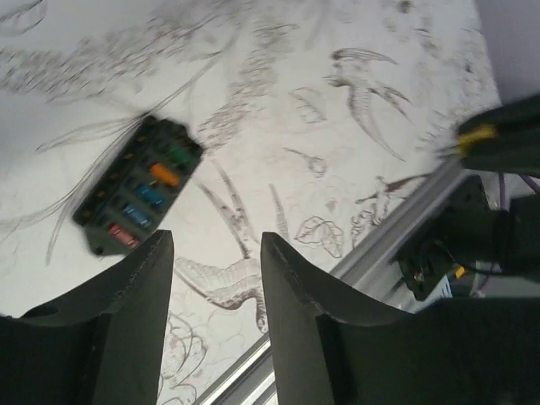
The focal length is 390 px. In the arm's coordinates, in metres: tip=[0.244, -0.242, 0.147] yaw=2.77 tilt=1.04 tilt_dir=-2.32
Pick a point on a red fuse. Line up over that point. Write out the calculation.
Red fuse: pixel (116, 230)
Spot straight below the gripper: (119, 228)
Gap right in the image ≈ -0.002 m
Gap up in the image ≈ -0.002 m
Image right, in the arm's axes = (cos(yaw), sin(yaw)) = (cos(2.77), sin(2.77)) = (-0.932, 0.363)
Image up, in the arm's axes = (-sin(yaw), cos(yaw)) = (-0.363, -0.932)
Move = gap right × image right + gap up × image up = -0.002 × (-0.932, 0.363) + (-0.002) × (-0.363, -0.932) = (0.003, 0.001) m
Goal = tip + move = (0.244, -0.242) + (0.003, 0.001) = (0.247, -0.241) m
Distance to move = √(0.003² + 0.001²) = 0.003 m
Lined up before the move (within 0.02 m)? 0.003 < 0.02, so yes
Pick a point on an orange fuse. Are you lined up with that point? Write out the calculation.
Orange fuse: pixel (158, 170)
Spot straight below the gripper: (119, 228)
Gap right in the image ≈ 0.024 m
Gap up in the image ≈ 0.036 m
Image right, in the arm's axes = (cos(yaw), sin(yaw)) = (cos(2.77), sin(2.77)) = (-0.932, 0.363)
Image up, in the arm's axes = (-sin(yaw), cos(yaw)) = (-0.363, -0.932)
Move = gap right × image right + gap up × image up = 0.024 × (-0.932, 0.363) + 0.036 × (-0.363, -0.932) = (-0.035, -0.025) m
Goal = tip + move = (0.244, -0.242) + (-0.035, -0.025) = (0.209, -0.267) m
Distance to move = √((-0.035)² + (-0.025)²) = 0.043 m
Lined up (within 0.02 m)? 0.043 ≥ 0.02, so no
